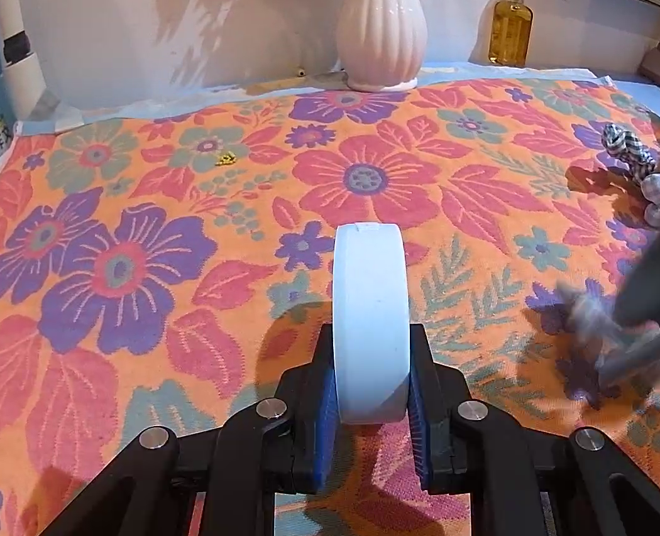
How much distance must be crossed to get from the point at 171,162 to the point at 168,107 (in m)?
0.13

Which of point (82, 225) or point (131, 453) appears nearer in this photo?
point (131, 453)

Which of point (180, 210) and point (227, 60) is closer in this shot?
point (180, 210)

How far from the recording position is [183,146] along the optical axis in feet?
0.97

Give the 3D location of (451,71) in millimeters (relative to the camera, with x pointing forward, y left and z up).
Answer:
(424, -150, 247)

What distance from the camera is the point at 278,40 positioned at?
1.333 feet

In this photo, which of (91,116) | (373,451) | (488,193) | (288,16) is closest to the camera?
(373,451)

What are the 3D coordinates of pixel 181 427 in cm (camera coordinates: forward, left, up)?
(13.9, 6.0, -6.4)

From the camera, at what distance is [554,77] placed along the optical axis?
0.40m

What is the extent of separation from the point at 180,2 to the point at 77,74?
0.520 ft

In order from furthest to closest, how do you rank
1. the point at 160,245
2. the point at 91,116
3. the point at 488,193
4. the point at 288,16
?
the point at 288,16
the point at 91,116
the point at 488,193
the point at 160,245

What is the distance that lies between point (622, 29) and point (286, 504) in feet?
2.63

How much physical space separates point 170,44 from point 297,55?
0.522 ft

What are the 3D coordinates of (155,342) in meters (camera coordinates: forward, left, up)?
(0.168, 0.083, -0.036)

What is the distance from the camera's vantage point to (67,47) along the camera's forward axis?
0.34 meters

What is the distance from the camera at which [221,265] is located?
0.20 m

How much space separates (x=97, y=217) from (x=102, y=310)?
90 millimetres

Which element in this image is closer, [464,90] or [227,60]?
[464,90]

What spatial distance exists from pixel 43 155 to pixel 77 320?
8.74 inches

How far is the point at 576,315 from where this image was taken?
16.2cm

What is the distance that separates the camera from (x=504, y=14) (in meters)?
0.40

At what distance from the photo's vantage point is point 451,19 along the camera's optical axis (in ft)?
1.38

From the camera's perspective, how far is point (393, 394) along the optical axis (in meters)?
0.10
